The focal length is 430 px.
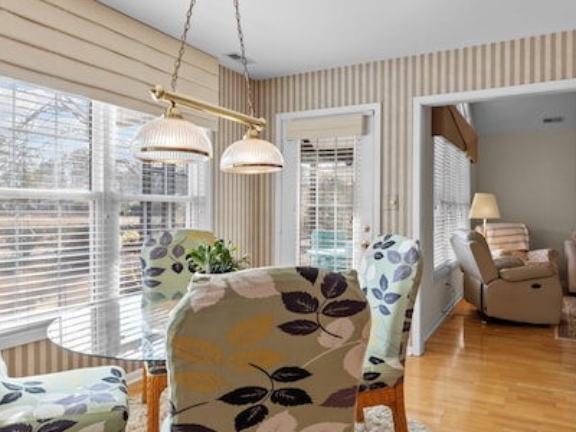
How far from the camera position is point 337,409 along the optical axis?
3.63 ft

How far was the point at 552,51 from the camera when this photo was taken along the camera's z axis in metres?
3.05

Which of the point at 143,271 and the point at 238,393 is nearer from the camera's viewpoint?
the point at 238,393

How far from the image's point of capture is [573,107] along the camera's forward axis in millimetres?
5698

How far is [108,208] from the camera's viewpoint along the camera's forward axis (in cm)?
296

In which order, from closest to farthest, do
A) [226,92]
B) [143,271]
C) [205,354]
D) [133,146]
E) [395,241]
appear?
[205,354] → [133,146] → [395,241] → [143,271] → [226,92]

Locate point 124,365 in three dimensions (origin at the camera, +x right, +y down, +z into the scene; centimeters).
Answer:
(-120, 109, 322)

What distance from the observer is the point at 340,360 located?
1067 mm

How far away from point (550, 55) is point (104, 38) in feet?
10.4

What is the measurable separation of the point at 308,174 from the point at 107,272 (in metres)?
2.04

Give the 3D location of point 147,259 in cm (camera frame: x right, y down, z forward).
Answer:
(-87, 27, 268)

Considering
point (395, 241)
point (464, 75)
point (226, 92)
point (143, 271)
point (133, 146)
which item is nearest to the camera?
point (133, 146)

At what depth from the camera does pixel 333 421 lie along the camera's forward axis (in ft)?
3.64

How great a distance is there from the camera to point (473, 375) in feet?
10.4

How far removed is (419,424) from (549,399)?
980 mm

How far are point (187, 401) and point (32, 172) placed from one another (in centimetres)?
209

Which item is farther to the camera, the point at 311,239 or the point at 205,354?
the point at 311,239

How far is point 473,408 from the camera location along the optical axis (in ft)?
8.68

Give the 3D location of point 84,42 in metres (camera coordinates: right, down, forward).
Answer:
(-1.28, -1.10, 2.69)

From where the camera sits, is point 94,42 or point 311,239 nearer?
point 94,42

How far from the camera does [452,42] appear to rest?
10.7ft

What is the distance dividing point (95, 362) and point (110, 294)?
1.54ft

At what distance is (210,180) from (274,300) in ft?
9.63
